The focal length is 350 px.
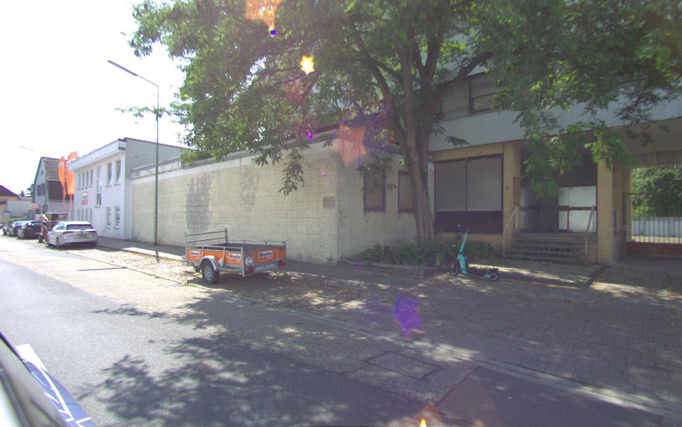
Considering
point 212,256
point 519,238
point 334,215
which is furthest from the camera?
point 519,238

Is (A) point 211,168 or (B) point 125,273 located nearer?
(B) point 125,273

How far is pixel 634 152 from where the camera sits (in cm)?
499

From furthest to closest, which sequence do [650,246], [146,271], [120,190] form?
[120,190], [650,246], [146,271]

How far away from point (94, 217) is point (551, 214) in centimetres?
3038

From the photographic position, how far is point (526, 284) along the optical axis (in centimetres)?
812

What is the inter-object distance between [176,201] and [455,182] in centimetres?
1338

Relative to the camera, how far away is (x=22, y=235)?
2762cm

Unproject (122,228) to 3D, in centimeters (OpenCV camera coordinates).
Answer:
(-1347, 99, 2241)

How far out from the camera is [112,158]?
959 inches

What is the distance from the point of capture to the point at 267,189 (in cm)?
1273

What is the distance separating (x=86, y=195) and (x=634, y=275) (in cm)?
3436

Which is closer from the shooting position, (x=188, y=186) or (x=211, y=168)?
(x=211, y=168)

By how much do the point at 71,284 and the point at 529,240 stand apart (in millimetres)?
13422

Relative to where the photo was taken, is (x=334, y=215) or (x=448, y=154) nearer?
(x=334, y=215)

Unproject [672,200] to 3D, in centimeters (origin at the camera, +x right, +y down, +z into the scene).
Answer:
(1284, -44, 1352)

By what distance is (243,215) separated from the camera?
13.7 metres

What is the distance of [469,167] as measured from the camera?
13872 millimetres

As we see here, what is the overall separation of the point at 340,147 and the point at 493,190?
21.2 ft

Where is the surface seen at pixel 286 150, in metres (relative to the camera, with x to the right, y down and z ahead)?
(-1.66, -2.03, 12.03)

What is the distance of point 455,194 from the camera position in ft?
46.7

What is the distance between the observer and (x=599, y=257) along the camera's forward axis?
11.0 meters

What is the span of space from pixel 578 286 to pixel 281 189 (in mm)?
8741
